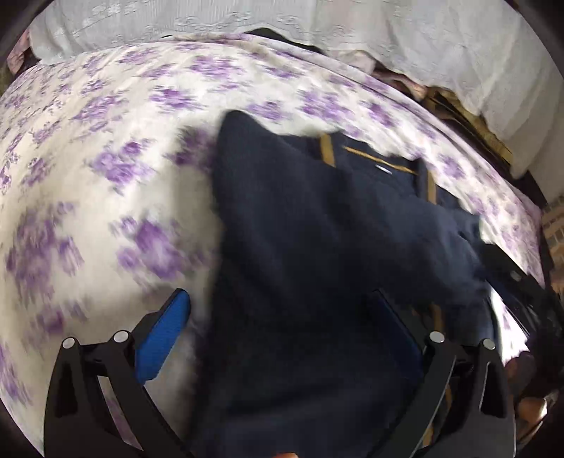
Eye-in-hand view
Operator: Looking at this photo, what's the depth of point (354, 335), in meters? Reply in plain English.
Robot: Relative to the camera, point (354, 335) sits at a depth of 0.103 meters.
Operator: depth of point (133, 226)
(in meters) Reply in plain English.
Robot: Point (133, 226) lies at roughly 0.114 meters from the camera.
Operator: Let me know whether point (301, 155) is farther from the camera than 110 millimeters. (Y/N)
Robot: Y
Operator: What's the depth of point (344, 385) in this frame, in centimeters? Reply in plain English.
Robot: Measured from the camera, point (344, 385) is 8.8 centimeters away.
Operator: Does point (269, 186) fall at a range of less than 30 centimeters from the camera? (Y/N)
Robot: Y
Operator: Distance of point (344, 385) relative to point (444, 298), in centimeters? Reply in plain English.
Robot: The estimated distance from point (344, 385) to point (444, 298) is 10.7 centimeters.
